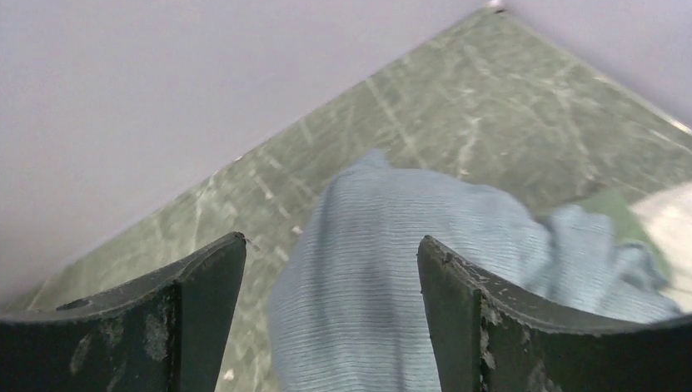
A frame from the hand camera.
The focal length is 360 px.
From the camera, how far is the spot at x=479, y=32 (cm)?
71.6 centimeters

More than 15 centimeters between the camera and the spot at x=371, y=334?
yes

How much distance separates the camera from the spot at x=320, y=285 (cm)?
22.2 centimeters

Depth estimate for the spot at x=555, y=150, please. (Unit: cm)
58.2 centimeters

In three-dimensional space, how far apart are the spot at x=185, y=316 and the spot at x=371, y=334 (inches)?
5.2 inches

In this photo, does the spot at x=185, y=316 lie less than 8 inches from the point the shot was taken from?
yes

